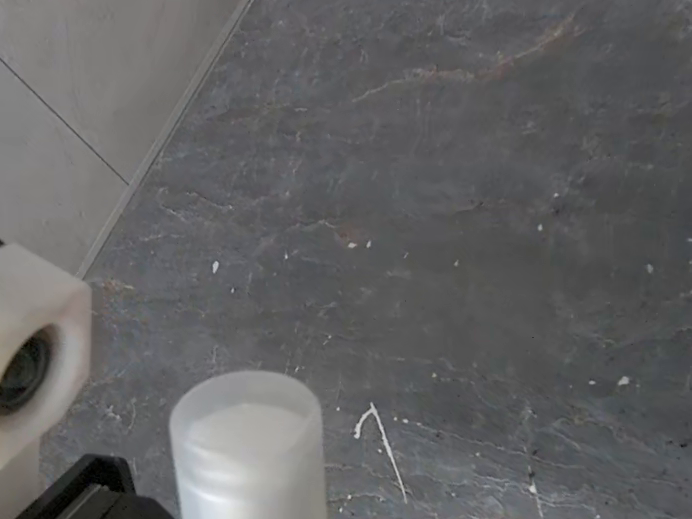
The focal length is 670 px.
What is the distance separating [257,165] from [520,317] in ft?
0.94

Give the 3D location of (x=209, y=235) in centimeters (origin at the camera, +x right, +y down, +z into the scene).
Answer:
(-12.8, -1.8, 60.7)

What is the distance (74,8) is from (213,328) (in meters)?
0.35

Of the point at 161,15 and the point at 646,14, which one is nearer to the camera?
the point at 646,14

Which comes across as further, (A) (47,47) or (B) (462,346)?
(A) (47,47)

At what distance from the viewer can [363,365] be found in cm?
47.8

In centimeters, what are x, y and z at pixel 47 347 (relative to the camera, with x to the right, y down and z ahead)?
(-5.9, 1.6, 12.4)

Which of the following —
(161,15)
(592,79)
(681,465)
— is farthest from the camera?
(161,15)

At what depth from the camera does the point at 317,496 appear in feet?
0.35

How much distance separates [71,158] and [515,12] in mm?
450

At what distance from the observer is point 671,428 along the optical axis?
38.3 centimetres

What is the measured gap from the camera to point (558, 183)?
488mm

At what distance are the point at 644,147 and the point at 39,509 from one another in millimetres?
431

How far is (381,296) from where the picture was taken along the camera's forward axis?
0.50 metres

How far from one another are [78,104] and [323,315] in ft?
1.23

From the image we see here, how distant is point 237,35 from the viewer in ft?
2.39

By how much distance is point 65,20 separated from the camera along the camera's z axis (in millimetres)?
673

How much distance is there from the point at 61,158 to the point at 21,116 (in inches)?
2.27

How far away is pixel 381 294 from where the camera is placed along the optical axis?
501 mm

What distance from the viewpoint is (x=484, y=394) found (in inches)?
17.09

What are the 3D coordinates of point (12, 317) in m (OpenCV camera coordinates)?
(-0.059, 0.010, 0.112)

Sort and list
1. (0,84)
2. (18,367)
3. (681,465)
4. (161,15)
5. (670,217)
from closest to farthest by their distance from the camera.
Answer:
(18,367) → (681,465) → (670,217) → (0,84) → (161,15)
